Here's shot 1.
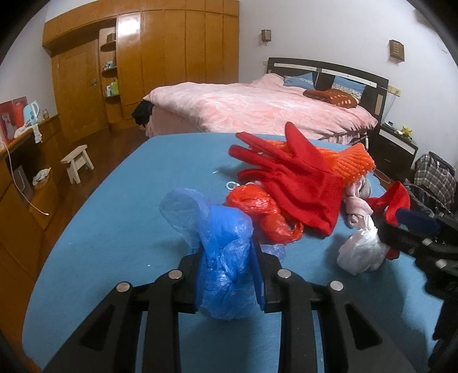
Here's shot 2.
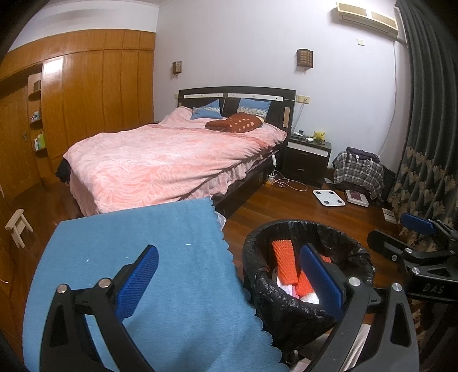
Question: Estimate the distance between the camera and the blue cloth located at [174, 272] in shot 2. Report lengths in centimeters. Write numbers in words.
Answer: thirty-four centimetres

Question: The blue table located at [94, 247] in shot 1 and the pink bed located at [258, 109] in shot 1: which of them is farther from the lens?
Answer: the pink bed

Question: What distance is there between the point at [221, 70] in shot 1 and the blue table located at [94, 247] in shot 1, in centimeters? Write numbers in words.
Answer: three hundred fifty-three centimetres

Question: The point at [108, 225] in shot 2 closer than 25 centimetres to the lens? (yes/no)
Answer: no

